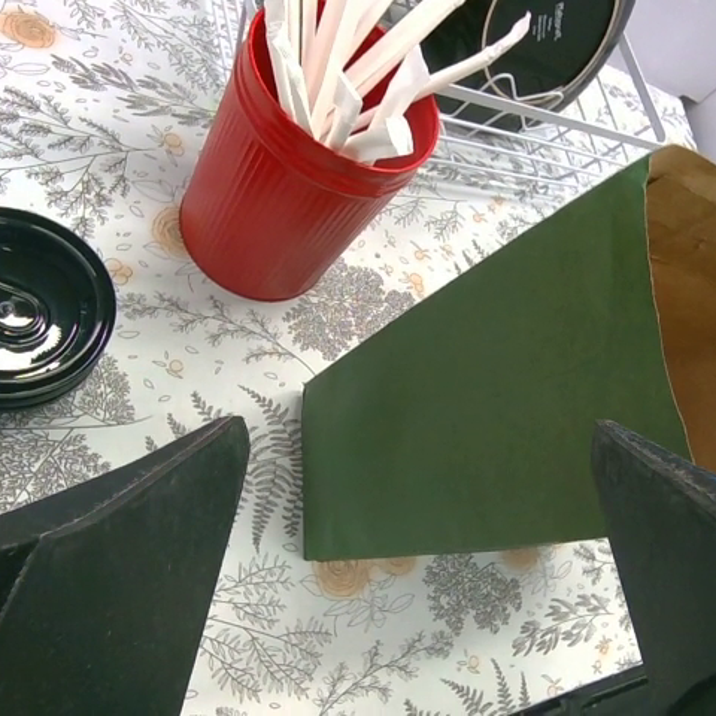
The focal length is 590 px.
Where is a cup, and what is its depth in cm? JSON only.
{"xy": [276, 205], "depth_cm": 30.6}
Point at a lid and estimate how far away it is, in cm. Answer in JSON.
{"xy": [35, 290], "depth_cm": 28.5}
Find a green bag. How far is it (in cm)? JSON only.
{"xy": [449, 428], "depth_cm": 24.3}
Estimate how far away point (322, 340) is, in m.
0.412
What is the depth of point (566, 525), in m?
0.191
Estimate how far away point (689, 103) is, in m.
0.918
